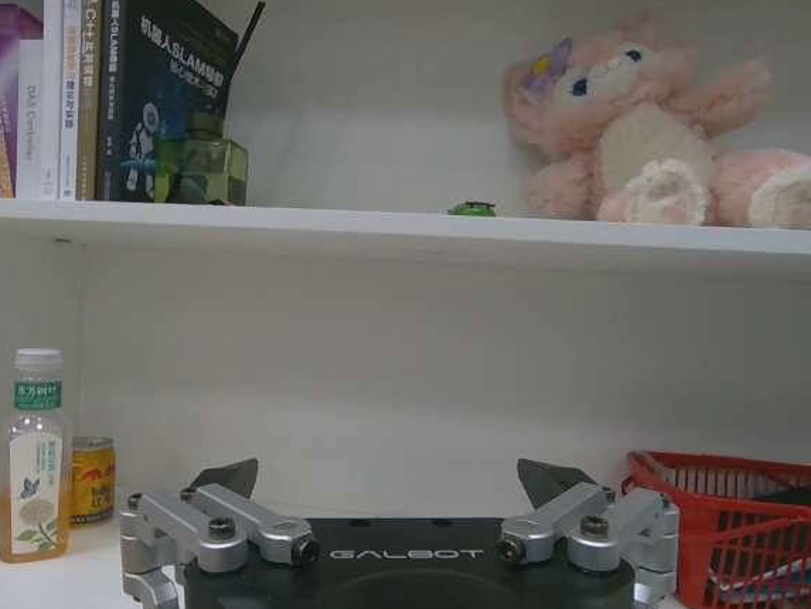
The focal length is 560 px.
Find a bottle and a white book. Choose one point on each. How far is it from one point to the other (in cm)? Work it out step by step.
Bottle: pixel (36, 475), depth ~ 53.0 cm
White book: pixel (29, 47), depth ~ 56.0 cm
Offset across the image ~ 42.6 cm
Depth offset = 56.0 - 53.0 = 3.0 cm
Distance = sqrt(offset across the image**2 + depth offset**2) = sqrt(42.6**2 + 3.0**2) = 42.7 cm
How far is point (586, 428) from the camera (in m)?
0.68
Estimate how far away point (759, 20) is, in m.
0.63
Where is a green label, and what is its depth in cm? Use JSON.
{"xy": [33, 394], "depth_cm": 53.4}
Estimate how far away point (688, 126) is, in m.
0.56
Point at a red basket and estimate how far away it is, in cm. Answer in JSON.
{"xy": [743, 545], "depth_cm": 49.8}
